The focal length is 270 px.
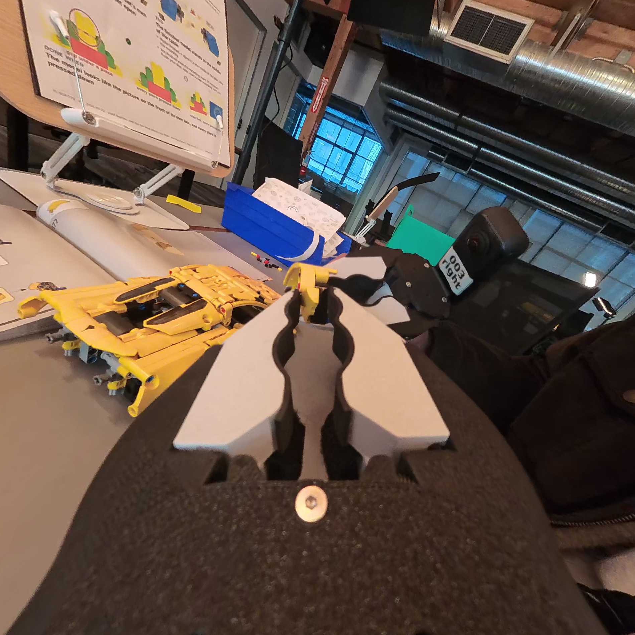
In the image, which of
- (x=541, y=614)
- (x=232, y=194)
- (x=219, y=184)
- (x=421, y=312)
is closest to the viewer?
(x=541, y=614)

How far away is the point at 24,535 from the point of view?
12.4 cm

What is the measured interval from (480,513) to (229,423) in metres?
0.06

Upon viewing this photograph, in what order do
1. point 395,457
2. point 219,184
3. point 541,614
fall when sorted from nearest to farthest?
point 541,614 < point 395,457 < point 219,184

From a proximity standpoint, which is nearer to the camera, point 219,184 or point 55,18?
point 55,18

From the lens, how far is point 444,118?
481.2 centimetres

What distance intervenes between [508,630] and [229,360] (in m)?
0.08

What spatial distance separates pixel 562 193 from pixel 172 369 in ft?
22.43

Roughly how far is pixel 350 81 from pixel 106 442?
6.56m

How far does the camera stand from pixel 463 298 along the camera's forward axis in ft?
0.85

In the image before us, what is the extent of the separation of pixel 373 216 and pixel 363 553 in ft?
5.61

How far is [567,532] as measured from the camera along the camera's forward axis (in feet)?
0.77

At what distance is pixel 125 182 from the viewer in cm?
241.6

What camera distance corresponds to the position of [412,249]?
56.29 inches

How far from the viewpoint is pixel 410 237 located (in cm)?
142.5

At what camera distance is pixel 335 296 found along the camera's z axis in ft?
0.41

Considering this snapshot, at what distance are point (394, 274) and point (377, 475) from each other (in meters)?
0.22

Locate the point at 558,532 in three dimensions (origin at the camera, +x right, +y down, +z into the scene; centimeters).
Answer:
(21.3, 18.9, 23.8)

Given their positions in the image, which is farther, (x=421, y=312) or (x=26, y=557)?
(x=421, y=312)

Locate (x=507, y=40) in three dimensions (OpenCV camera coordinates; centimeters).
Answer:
(177.9, -260.6, 249.4)

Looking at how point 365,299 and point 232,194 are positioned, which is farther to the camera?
point 232,194

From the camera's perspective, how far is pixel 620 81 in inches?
92.52

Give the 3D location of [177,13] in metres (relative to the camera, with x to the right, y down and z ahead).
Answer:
(-0.204, -0.444, 0.390)
